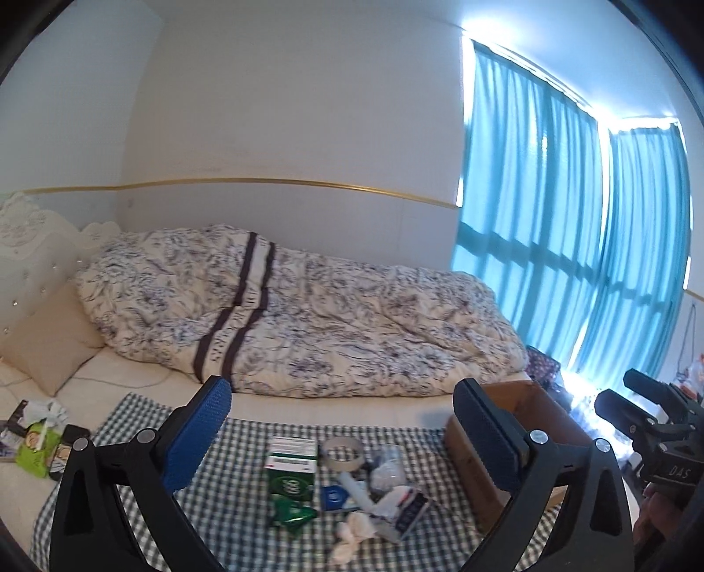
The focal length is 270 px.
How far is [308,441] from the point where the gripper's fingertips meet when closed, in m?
0.354

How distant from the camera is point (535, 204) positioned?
1391 mm

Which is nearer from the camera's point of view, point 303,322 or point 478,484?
point 478,484

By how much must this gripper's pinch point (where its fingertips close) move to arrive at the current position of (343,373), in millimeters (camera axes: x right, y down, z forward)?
(6, 147, 541)

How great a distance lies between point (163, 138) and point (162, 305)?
1.123m

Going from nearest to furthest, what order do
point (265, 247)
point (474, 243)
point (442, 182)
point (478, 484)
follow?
point (478, 484) < point (265, 247) < point (442, 182) < point (474, 243)

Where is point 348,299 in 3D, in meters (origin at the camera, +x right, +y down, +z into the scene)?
(0.025, -0.008, 0.967)

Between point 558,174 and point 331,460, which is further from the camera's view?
point 558,174

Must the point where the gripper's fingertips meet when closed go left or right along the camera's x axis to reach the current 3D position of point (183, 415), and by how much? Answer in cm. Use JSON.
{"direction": "left", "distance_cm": 5.4}

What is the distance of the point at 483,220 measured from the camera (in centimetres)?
143.1

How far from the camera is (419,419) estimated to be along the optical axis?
24.17 inches

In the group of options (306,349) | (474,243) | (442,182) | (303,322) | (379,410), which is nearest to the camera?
(379,410)

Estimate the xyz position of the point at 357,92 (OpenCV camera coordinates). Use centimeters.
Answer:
(8.6, -111.0, 112.3)

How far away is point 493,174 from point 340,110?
969 millimetres

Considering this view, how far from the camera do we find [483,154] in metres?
1.287

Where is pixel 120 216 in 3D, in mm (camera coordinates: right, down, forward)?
(-1378, -535, 1210)

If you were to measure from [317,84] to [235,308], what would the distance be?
1.228 meters

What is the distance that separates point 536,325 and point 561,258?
567 mm

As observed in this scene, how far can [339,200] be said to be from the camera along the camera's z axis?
129.7 cm

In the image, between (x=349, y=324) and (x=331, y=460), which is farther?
(x=349, y=324)

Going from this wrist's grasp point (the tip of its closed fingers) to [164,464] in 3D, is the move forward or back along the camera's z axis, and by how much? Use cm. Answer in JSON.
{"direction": "back", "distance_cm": 7.5}

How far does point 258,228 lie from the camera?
51.46 inches

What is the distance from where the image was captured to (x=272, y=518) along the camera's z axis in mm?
325

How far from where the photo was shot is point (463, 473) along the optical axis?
40.9 cm

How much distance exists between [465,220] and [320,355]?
123.0 cm

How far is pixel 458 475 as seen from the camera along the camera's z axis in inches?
16.78

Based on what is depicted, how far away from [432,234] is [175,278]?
1.243 m
